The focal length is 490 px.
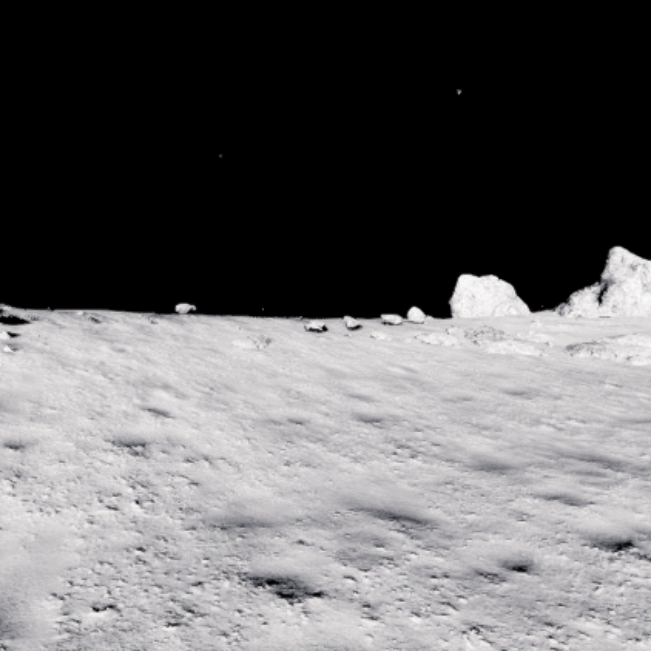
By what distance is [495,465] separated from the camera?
24.8 ft

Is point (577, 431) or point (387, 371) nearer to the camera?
point (577, 431)

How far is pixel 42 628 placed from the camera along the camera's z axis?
10.8ft

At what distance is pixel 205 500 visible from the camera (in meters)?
5.53

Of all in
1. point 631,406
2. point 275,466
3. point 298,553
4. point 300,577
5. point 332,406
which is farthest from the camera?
point 631,406

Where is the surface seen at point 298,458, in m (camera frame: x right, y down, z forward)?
(-0.40, 1.92, 6.91)

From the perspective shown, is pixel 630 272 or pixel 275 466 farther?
pixel 630 272

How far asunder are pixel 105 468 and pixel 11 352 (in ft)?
15.2

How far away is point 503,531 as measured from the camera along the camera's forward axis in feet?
18.1

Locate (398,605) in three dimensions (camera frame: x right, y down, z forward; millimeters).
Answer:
(590, 2305, 3992)

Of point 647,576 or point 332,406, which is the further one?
point 332,406

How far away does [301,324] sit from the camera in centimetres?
1629

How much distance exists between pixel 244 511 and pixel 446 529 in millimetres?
2239

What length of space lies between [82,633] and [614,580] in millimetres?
4644

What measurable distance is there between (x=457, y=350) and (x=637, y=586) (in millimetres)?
9594

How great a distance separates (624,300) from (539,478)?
1412cm

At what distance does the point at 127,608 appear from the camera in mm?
3600

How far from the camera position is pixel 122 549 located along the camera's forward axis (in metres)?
4.38

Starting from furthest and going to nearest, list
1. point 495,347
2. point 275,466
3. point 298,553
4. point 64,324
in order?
1. point 495,347
2. point 64,324
3. point 275,466
4. point 298,553

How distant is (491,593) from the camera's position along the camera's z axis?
14.1ft

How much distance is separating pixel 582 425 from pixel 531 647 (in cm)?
699

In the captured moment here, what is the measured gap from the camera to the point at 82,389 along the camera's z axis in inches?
308

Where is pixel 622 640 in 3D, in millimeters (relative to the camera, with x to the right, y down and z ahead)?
(2266, 2438, 3852)
